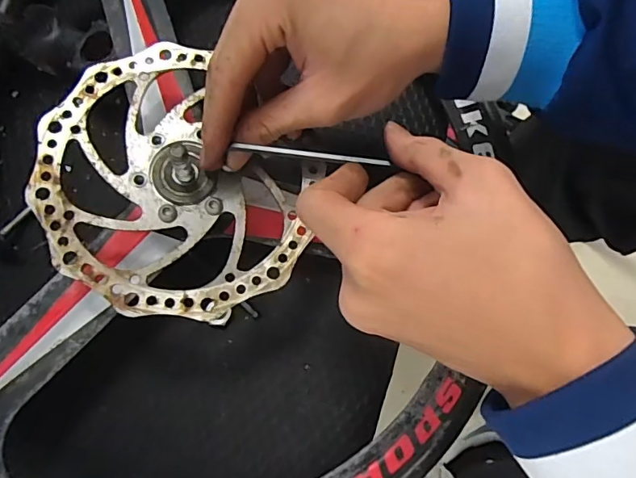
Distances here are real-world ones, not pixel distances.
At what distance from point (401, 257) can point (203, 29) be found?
286mm

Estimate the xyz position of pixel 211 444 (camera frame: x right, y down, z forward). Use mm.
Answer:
(-63, 121, 288)

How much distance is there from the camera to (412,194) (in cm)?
23.0

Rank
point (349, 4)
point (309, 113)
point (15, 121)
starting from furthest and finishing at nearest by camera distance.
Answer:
point (15, 121)
point (309, 113)
point (349, 4)

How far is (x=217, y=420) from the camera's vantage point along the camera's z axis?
0.29 m

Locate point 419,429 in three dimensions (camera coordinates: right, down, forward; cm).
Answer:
(5.9, 11.0, 28.2)

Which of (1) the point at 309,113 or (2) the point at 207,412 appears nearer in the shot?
(1) the point at 309,113

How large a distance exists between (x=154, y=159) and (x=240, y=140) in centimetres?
5.3

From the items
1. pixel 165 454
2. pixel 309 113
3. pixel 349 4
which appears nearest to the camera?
pixel 349 4

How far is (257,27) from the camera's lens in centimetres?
20.5

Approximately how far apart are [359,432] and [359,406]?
0.01 meters

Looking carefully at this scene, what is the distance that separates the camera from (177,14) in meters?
0.37

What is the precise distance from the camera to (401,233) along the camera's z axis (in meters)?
0.17

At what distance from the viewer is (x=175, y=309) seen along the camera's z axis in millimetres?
245

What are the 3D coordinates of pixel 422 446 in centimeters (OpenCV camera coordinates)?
(5.9, 11.7, 27.5)

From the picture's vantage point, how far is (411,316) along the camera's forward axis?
0.18m

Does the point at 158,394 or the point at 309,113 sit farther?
the point at 158,394

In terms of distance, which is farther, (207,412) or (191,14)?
(191,14)

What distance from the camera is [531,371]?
0.17 metres

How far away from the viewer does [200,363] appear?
0.31 meters

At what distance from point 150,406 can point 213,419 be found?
4.0 centimetres

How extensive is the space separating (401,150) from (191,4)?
245 mm

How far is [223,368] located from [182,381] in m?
0.03
